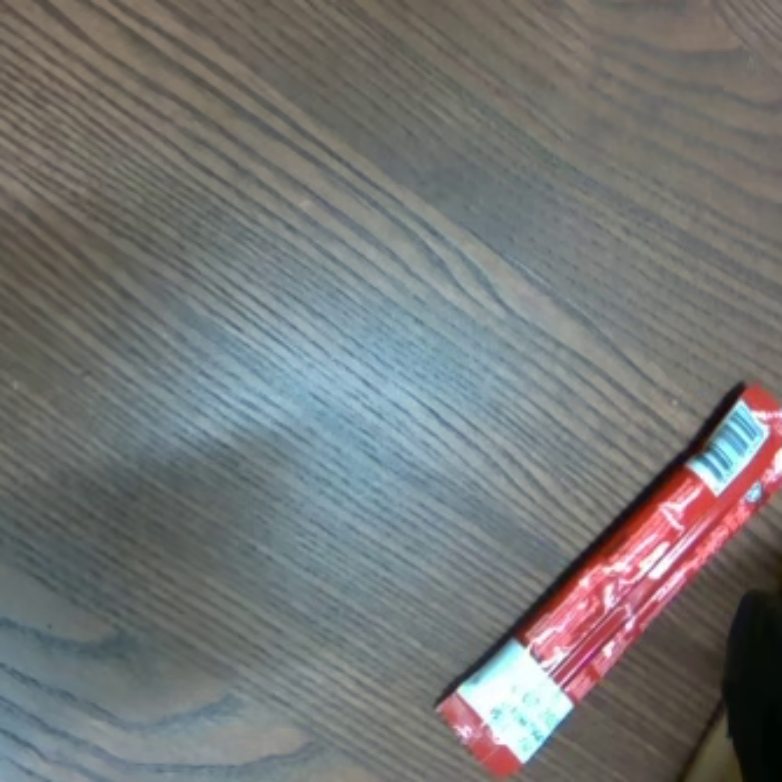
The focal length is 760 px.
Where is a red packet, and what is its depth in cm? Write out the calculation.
Position in the image: (507, 708)
Opposite edges: (597, 551), (659, 611)
Apparent size = √((659 − 597)² + (611 − 551)²) = 86 px
Physical size ≈ 2.8 cm
Distance from the camera = focal length × physical size / apparent size = 760 × 2.8 / 86 = 24.7 cm
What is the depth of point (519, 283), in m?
0.249
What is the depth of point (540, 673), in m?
0.239
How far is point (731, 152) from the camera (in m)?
0.269
